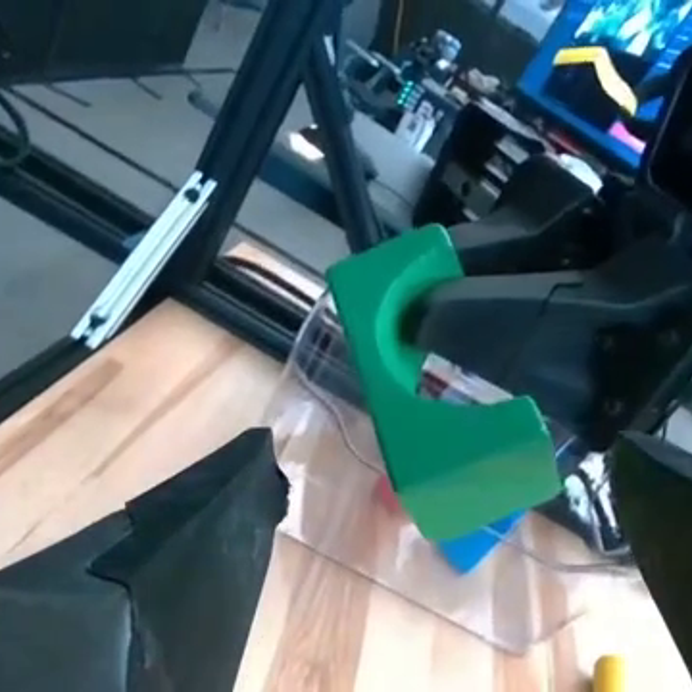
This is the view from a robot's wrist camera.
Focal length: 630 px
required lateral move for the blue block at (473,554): right
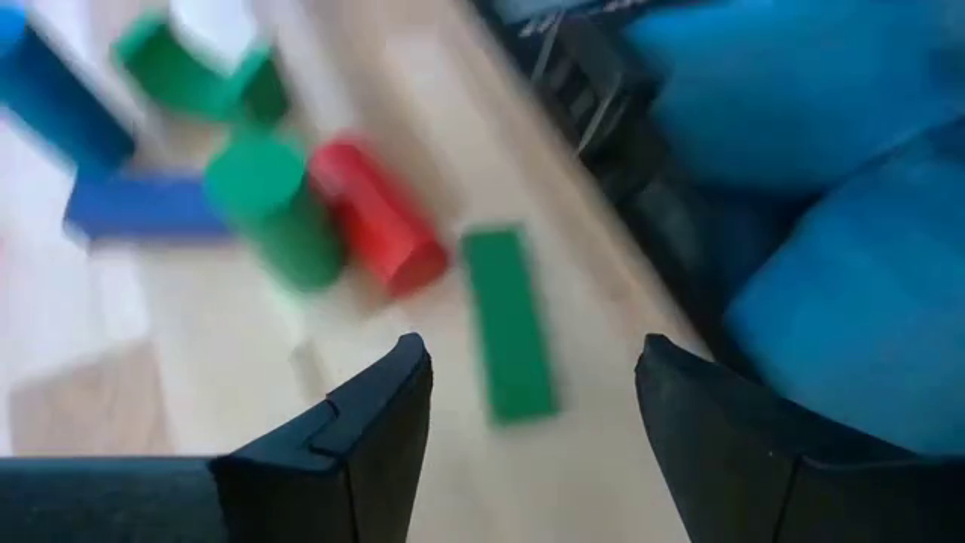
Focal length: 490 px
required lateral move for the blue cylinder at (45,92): left
